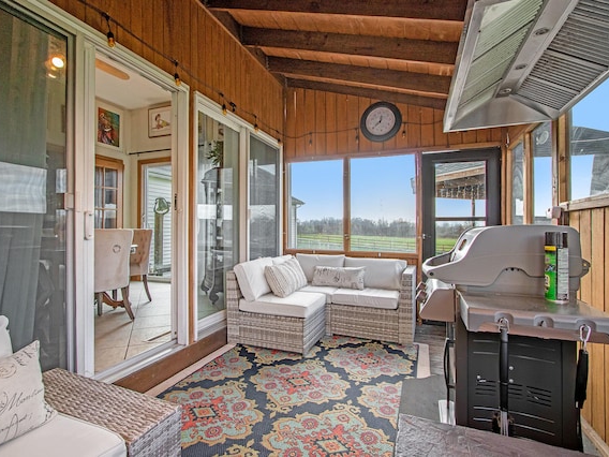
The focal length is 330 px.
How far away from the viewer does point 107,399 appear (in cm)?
144

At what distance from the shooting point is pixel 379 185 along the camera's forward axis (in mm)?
4392

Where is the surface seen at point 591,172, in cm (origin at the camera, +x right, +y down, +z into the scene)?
(164, -32, 193)

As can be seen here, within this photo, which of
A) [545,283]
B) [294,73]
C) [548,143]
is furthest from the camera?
[294,73]

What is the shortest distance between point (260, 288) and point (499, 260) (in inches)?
90.6

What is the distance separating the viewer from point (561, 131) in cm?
227

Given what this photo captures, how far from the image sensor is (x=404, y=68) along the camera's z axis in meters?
3.58

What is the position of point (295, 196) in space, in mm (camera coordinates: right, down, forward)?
(-141, -462, 4803)

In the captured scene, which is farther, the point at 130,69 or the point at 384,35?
the point at 384,35

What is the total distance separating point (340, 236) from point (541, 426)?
319 cm

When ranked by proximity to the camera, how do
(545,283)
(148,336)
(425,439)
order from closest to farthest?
(425,439), (545,283), (148,336)

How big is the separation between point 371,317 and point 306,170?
2296 mm

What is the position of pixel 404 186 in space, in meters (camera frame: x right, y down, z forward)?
(1.28, -0.54, 4.27)

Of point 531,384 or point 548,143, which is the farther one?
point 548,143

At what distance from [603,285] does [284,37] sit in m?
3.44

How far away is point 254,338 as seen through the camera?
3180 millimetres

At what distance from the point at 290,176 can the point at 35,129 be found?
3343 mm

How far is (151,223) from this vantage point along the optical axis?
595 cm

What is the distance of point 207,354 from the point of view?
2972 mm

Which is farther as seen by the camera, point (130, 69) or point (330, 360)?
point (330, 360)

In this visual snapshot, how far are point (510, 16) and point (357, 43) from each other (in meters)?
2.37

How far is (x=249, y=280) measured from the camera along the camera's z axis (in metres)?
3.21

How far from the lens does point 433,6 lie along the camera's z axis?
2.43 metres
